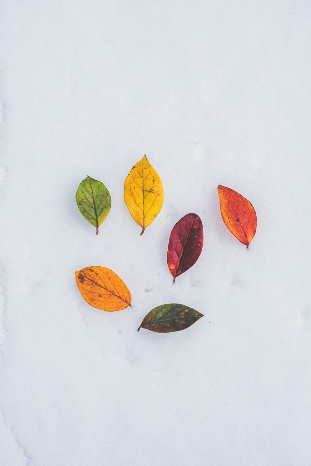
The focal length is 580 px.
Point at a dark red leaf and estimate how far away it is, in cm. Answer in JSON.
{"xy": [185, 244], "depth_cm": 39.3}
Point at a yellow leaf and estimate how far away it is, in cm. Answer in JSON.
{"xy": [144, 193], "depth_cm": 39.7}
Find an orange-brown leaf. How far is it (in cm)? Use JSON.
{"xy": [238, 215], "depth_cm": 39.5}
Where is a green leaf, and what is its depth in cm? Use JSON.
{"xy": [170, 318], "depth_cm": 38.8}
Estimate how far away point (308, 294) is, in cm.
39.8
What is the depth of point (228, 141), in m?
0.41
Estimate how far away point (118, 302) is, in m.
0.39
